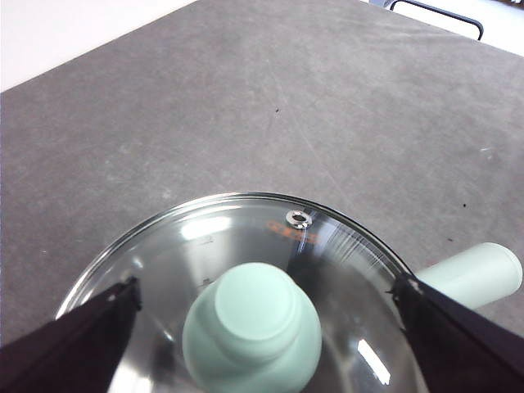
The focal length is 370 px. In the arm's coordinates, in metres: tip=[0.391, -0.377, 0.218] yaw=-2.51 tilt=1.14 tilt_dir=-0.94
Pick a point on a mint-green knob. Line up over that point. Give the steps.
Mint-green knob: at (251, 337)
Where the gripper would land: (271, 286)
Gap right in the image ≈ -0.006 m
Gap up in the image ≈ -0.018 m
Image right, in the arm's axes = (cos(yaw), sin(yaw)) = (cos(-2.51), sin(-2.51)) = (-0.807, -0.590)
Image up, in the arm's axes = (-sin(yaw), cos(yaw)) = (0.590, -0.807)
Move = gap right * image right + gap up * image up = -0.006 * (-0.807, -0.590) + (-0.018) * (0.590, -0.807) = (-0.006, 0.018) m
Target = tip + move = (0.391, -0.377) + (-0.006, 0.018) = (0.385, -0.359) m
Length of the move = sqrt((-0.006)^2 + 0.018^2) = 0.019 m
Lined up already (within 0.02 m)? 0.019 < 0.02, so yes
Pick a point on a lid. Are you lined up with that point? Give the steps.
Lid: at (182, 249)
Where the gripper would land: (271, 286)
Gap right in the image ≈ -0.038 m
Gap up in the image ≈ 0.033 m
Image right, in the arm's axes = (cos(yaw), sin(yaw)) = (cos(-2.51), sin(-2.51)) = (-0.807, -0.590)
Image up, in the arm's axes = (-sin(yaw), cos(yaw)) = (0.590, -0.807)
Move = gap right * image right + gap up * image up = -0.038 * (-0.807, -0.590) + 0.033 * (0.590, -0.807) = (0.050, -0.004) m
Target = tip + move = (0.391, -0.377) + (0.050, -0.004) = (0.441, -0.381) m
Length of the move = sqrt(0.050^2 + (-0.004)^2) = 0.050 m
Lined up (within 0.02 m)? 0.050 >= 0.02, so no
